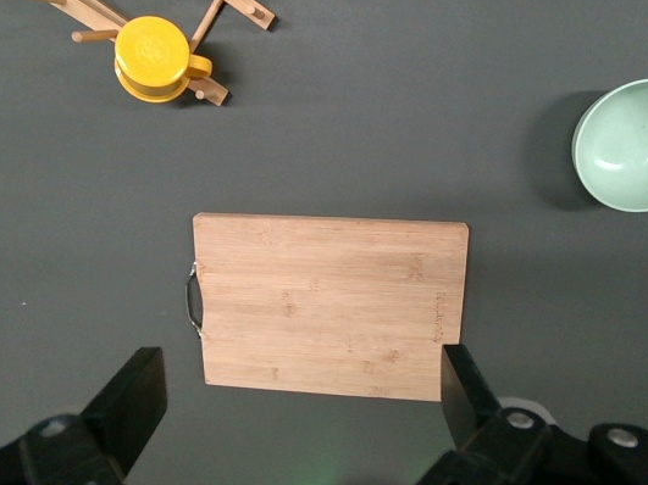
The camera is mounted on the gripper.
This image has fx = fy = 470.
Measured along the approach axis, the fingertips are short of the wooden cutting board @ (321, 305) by 42 cm.
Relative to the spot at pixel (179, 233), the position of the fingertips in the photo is lower.
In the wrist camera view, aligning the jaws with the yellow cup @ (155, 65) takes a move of 16 cm to the left and 16 cm up.
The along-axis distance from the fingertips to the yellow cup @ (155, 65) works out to 30 cm.
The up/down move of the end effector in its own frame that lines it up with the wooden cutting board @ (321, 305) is 11 cm down.
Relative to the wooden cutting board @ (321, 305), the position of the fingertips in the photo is lower.
